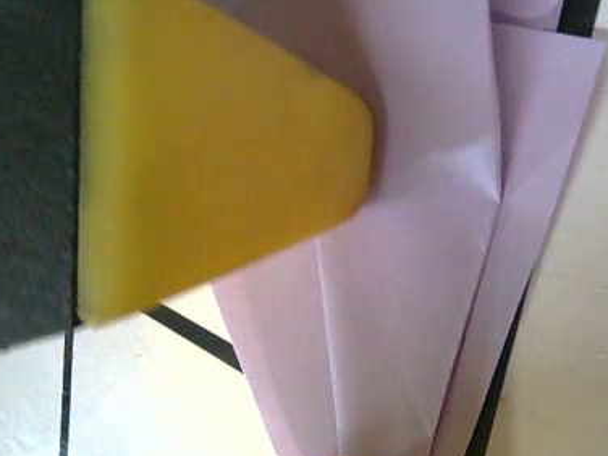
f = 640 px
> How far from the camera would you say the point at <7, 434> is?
0.178 metres
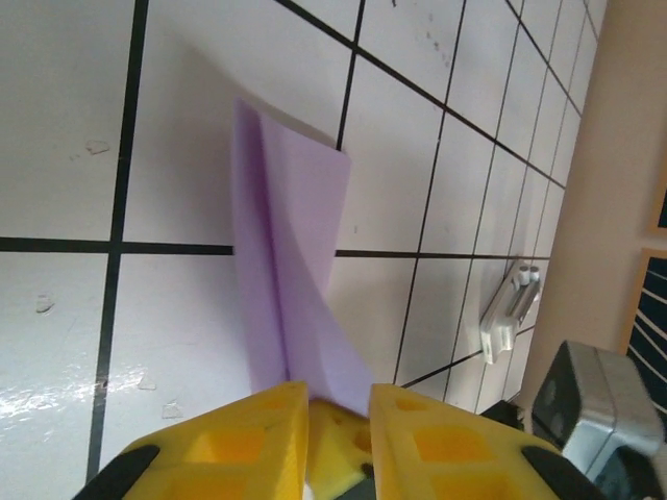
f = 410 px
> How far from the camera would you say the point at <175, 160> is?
0.140 metres
